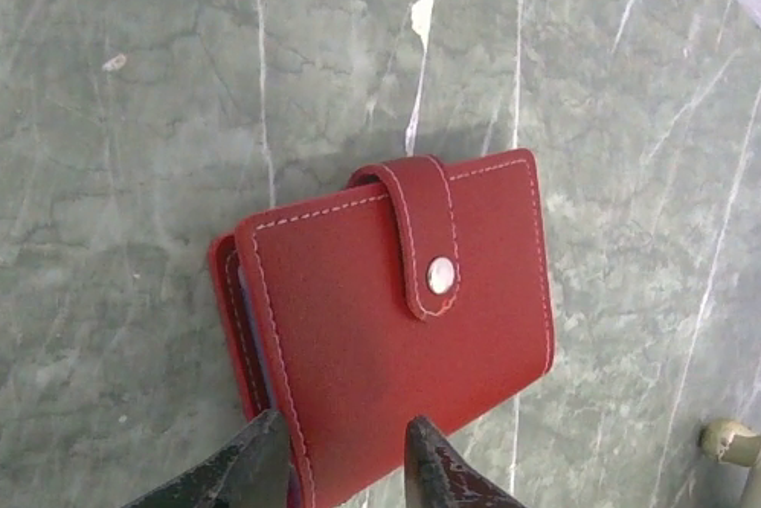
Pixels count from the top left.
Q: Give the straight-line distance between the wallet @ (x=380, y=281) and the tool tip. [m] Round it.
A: Distance is 0.03 metres.
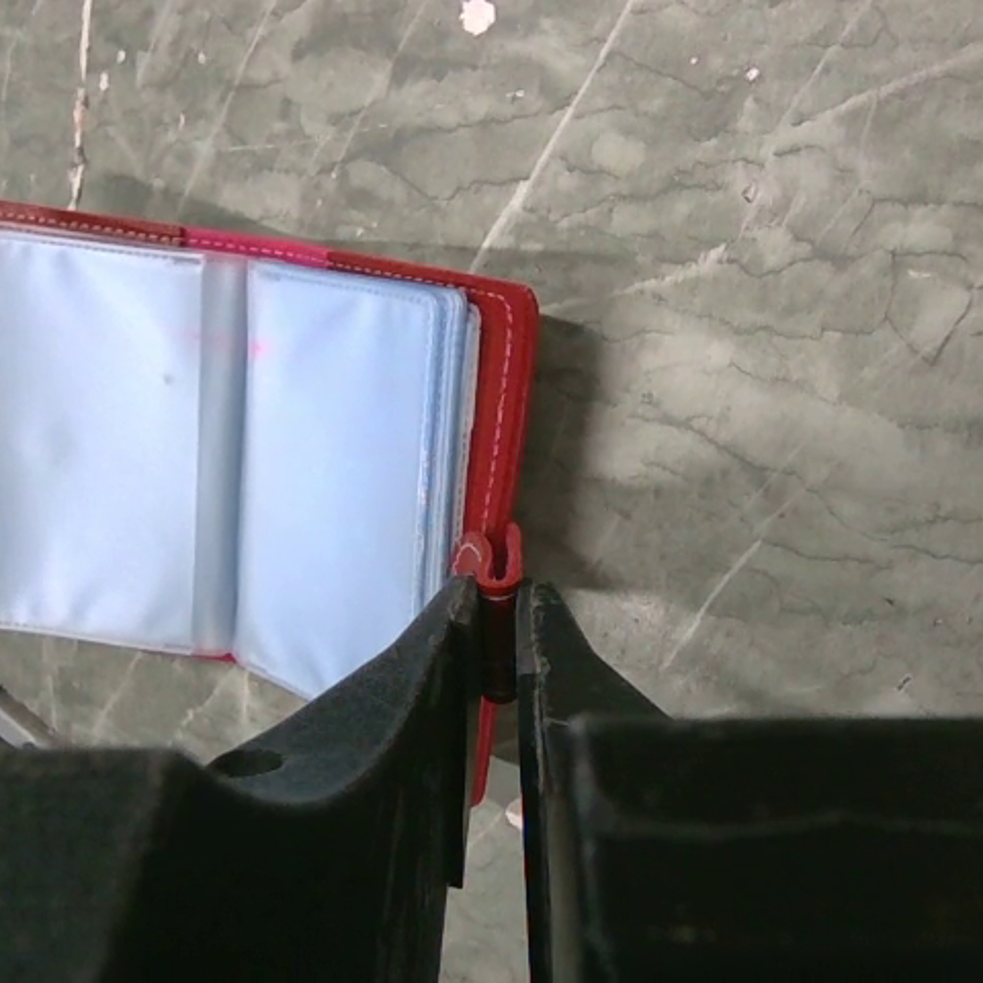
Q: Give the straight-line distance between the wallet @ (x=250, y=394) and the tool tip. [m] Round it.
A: Distance is 0.07 metres.
